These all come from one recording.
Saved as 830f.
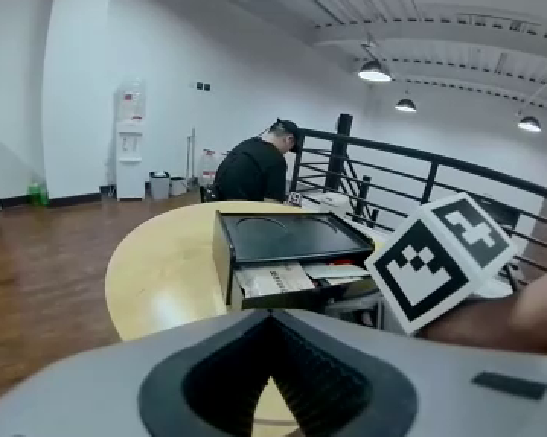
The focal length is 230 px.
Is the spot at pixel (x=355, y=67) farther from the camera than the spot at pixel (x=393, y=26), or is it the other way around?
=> the spot at pixel (x=355, y=67)
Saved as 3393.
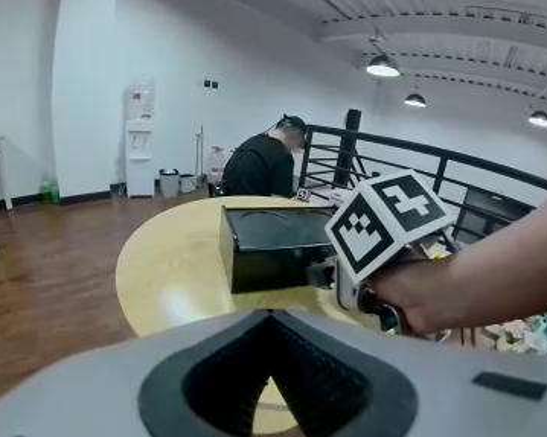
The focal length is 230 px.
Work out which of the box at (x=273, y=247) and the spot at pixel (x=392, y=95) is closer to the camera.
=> the box at (x=273, y=247)
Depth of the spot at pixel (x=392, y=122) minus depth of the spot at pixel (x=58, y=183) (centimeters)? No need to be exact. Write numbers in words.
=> three hundred thirty-one centimetres
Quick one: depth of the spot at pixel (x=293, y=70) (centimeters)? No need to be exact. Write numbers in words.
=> three hundred thirty-seven centimetres
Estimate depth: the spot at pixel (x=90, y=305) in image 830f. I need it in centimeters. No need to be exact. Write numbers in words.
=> ninety-eight centimetres
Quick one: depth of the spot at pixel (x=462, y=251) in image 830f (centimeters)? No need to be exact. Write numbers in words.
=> twelve centimetres
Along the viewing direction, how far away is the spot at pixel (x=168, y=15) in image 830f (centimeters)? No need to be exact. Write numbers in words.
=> one hundred ninety centimetres
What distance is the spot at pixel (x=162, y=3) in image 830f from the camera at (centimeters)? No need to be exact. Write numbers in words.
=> one hundred seventy-eight centimetres
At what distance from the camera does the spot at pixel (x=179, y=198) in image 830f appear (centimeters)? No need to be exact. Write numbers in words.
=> two hundred fifty-five centimetres
